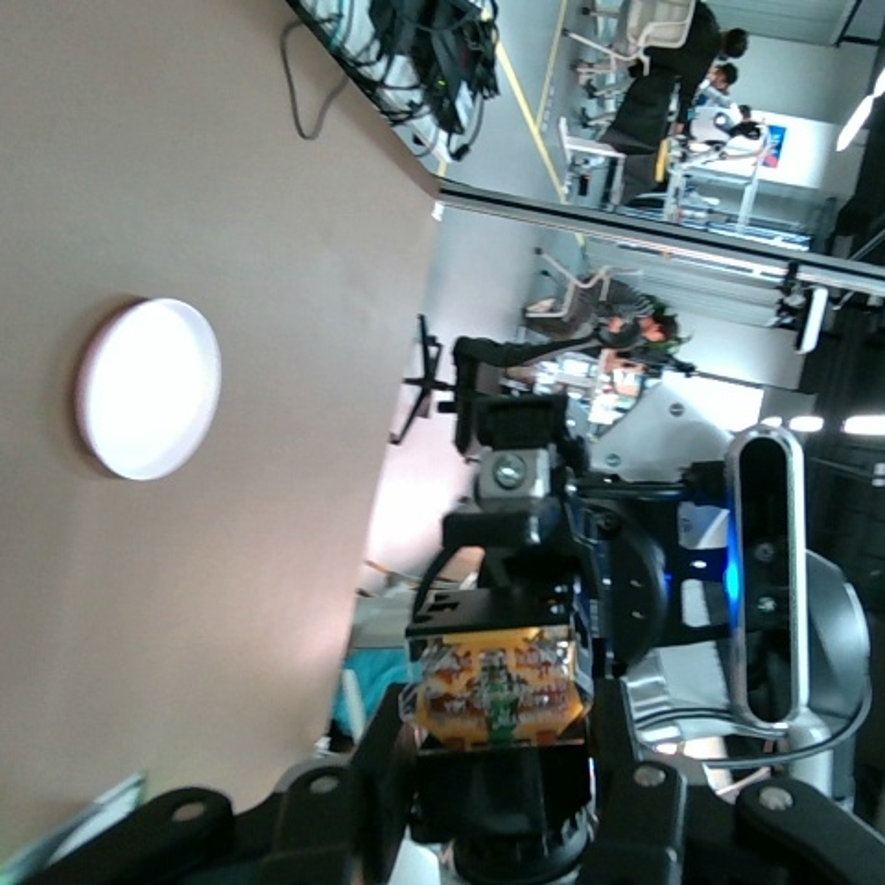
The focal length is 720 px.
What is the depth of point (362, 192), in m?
1.105
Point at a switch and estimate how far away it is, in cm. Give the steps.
Position in the image: (493, 686)
Edge pixels: (415, 696), (577, 682)
Apparent span = sqrt((577 - 415)^2 + (696 - 682)^2) = 163 px
Physical span: about 3.1 cm
Distance = focal length * physical span / apparent span = 720 * 3.1 / 163 = 13.7 cm
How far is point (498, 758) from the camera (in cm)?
13.5
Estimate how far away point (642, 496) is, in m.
0.295
